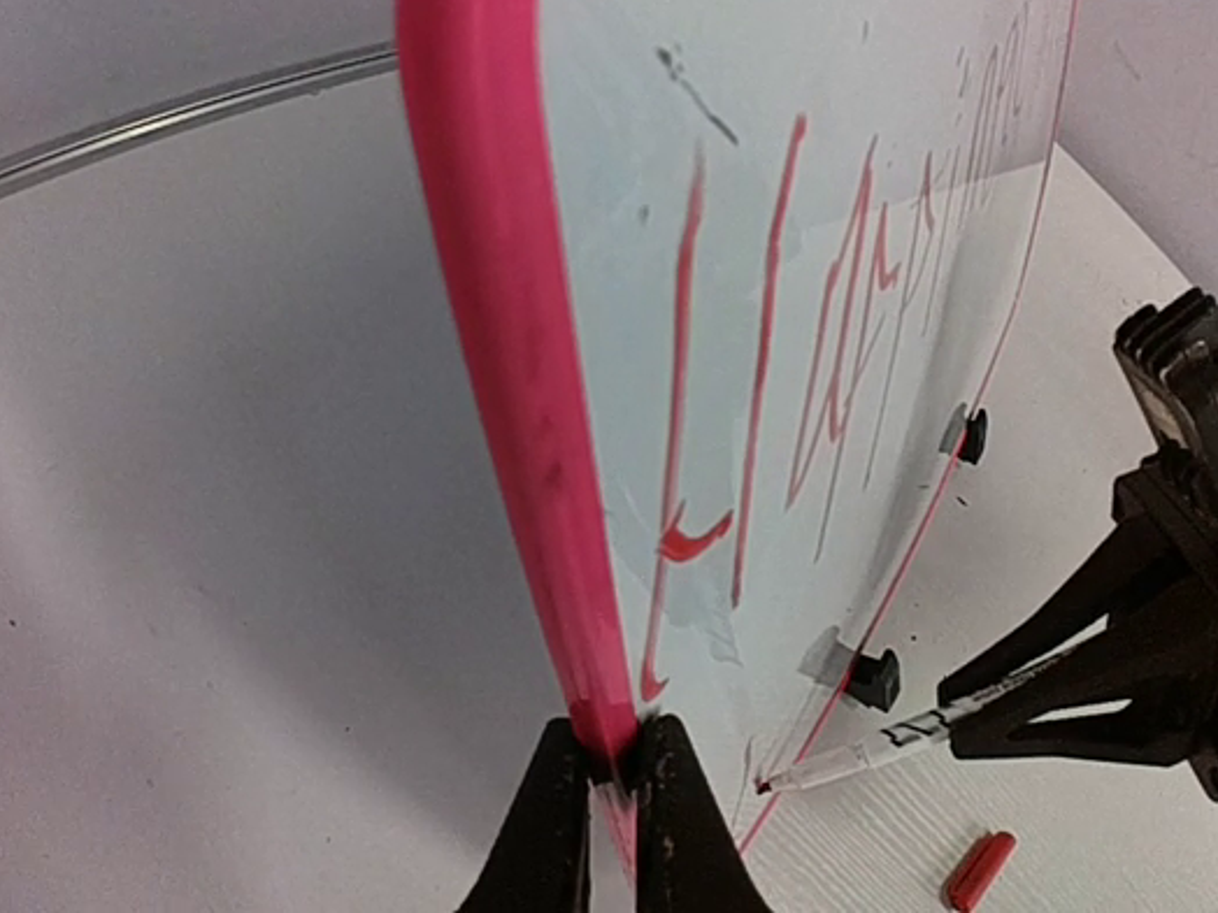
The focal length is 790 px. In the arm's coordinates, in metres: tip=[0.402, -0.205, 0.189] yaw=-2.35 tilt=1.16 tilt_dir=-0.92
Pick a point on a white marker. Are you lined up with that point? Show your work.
White marker: at (923, 732)
Going straight down, the gripper lands at: (624, 741)
Gap right in the picture: about 0.110 m
Gap up in the picture: about 0.017 m
Picture right, in the arm's axes = (cos(yaw), sin(yaw)) = (cos(-2.35), sin(-2.35)) = (-0.703, -0.711)
Picture up, in the arm's axes = (-sin(yaw), cos(yaw)) = (0.711, -0.703)
Move = gap right * picture right + gap up * picture up = 0.110 * (-0.703, -0.711) + 0.017 * (0.711, -0.703) = (-0.065, -0.090) m
Target = tip + move = (0.402, -0.205) + (-0.065, -0.090) = (0.337, -0.295) m
Distance to move = sqrt((-0.065)^2 + (-0.090)^2) = 0.111 m
Lined up (within 0.02 m)? 0.111 >= 0.02, so no
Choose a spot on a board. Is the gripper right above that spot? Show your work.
Board: at (731, 52)
Going straight down, the gripper lands at: (624, 741)
Gap right in the picture: about -0.015 m (measured in the arm's xy plane; from this camera angle, the point appears right of the landing spot)
Gap up in the picture: about 0.032 m
Picture right, in the arm's axes = (cos(yaw), sin(yaw)) = (cos(-2.35), sin(-2.35)) = (-0.703, -0.711)
Picture up, in the arm's axes = (-sin(yaw), cos(yaw)) = (0.711, -0.703)
Move = gap right * picture right + gap up * picture up = -0.015 * (-0.703, -0.711) + 0.032 * (0.711, -0.703) = (0.033, -0.012) m
Target = tip + move = (0.402, -0.205) + (0.033, -0.012) = (0.435, -0.217) m
Distance to move = sqrt(0.033^2 + (-0.012)^2) = 0.035 m
Lined up (within 0.02 m)? 0.035 >= 0.02, so no
